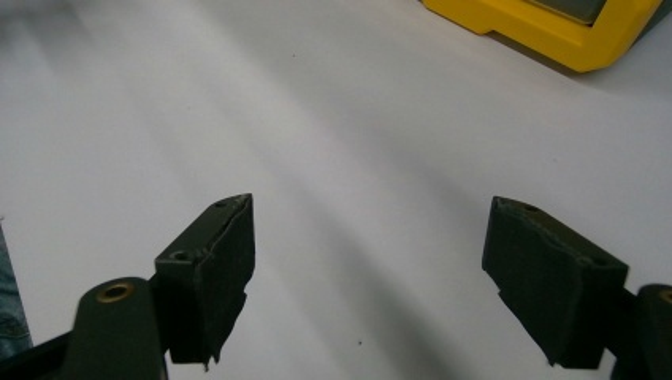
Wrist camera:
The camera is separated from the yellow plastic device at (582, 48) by 18.5 centimeters.
